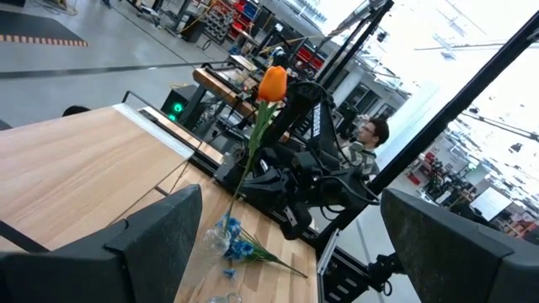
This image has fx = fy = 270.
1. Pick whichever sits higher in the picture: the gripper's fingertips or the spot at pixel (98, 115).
the spot at pixel (98, 115)
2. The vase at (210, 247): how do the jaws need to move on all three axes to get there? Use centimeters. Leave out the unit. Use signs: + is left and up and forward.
[12.2, -28.0, 31.6]
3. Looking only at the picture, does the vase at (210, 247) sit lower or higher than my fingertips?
lower
